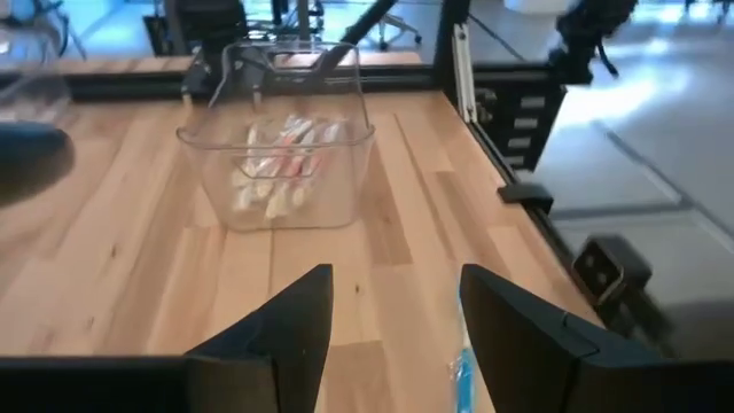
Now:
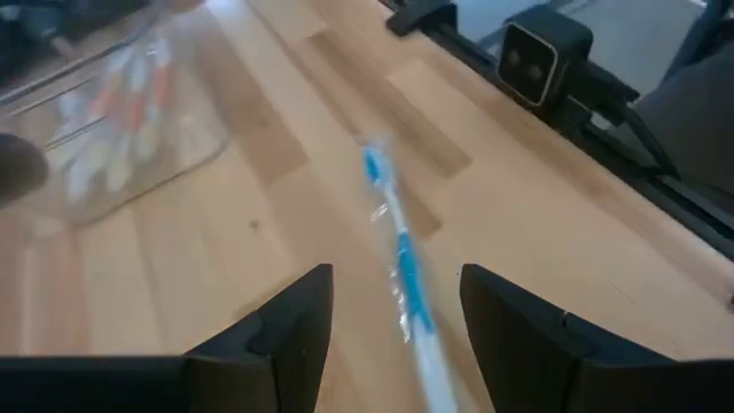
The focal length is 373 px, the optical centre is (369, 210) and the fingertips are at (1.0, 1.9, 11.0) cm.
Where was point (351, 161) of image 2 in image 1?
[443, 278]
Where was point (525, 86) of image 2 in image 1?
[592, 284]
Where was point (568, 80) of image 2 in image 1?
[625, 295]
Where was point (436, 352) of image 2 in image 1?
out of view
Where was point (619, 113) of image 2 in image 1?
[656, 333]
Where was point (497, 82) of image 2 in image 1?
[568, 269]
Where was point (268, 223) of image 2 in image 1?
[368, 293]
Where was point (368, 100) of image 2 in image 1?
[468, 239]
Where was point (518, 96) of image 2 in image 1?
[584, 288]
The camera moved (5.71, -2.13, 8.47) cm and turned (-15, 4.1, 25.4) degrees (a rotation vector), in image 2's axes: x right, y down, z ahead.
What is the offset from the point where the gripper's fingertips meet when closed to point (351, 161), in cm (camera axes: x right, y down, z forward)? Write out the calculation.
Match in image 1: (443, 278)
Lens distortion: small
Corrected for the turn = (443, 278) rotated by (15, -4.1, -25.4) degrees = (417, 151)
Disparity in x = 417 - 351 = 66 px
Pixels from centre = 417 - 369 = 48 px
Depth = (focal length * move right - pixels from centre * move ahead) / disparity = (373 * 5.71 - 48 * 8.47) / 66 = (2129.83 - 406.56) / 66 = 1723.27 / 66 = 26.1 cm
Right of the camera = (x - centre x) * depth / focal length = (351 - 369) * 26.1 / 373 = -1.3 cm
Down from the camera = (y - centre y) * depth / focal length = (161 - 210) * 26.1 / 373 = -3.4 cm
From the fingertips = (right, down, depth) - fingertips = (-1.3, -3.4, 26.1) - (1.0, 1.9, 11.0) = (-2.3, -5.3, 15.1) cm
Between the fingers? no
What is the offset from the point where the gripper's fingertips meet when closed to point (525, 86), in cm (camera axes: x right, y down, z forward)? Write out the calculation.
Match in image 1: (592, 284)
Lens distortion: small
Corrected for the turn = (592, 284) rotated by (15, -4.1, -25.4) degrees = (550, 93)
Disparity in x = 550 - 525 = 25 px
Pixels from centre = 550 - 369 = 181 px
Depth = (focal length * move right - pixels from centre * move ahead) / disparity = (373 * 5.71 - 181 * 8.47) / 25 = (2129.83 - 1533.07) / 25 = 596.76 / 25 = 23.9 cm
Right of the camera ~ 10.2 cm
Down from the camera ~ -8.0 cm
From the fingertips = (right, down, depth) - fingertips = (10.2, -8.0, 23.9) - (1.0, 1.9, 11.0) = (9.2, -9.9, 12.9) cm
Between the fingers? no
